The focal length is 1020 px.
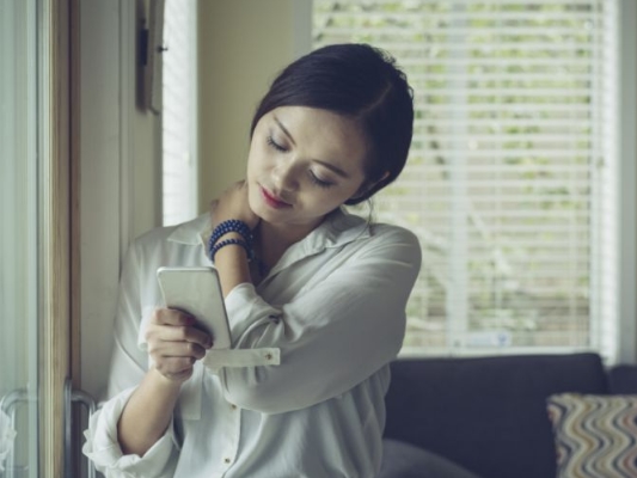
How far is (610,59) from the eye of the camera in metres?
3.53

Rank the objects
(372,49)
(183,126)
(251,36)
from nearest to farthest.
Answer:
(372,49), (183,126), (251,36)

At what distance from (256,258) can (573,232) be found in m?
2.31

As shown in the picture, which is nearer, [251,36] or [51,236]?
[51,236]

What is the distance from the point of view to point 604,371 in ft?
11.0

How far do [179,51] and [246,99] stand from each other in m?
0.65

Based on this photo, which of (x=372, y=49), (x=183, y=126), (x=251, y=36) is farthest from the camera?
(x=251, y=36)

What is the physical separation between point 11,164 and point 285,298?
42 centimetres

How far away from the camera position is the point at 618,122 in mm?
3506

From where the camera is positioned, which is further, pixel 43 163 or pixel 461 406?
pixel 461 406

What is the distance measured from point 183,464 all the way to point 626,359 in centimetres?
253

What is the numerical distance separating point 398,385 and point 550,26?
1.34m

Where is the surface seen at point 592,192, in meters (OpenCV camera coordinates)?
(0.95, -0.16, 3.57)

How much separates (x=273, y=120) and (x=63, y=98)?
380mm

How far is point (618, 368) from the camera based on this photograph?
132 inches

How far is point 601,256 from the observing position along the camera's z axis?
11.8ft

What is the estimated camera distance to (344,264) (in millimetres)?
1440

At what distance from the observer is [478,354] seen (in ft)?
11.7

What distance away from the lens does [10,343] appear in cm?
141

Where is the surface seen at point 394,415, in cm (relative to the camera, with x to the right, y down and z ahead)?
(24, 55, 320)

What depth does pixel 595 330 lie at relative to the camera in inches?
142

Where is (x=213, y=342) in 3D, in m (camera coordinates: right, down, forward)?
(-0.12, 0.12, 1.20)

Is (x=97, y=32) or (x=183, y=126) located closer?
(x=97, y=32)
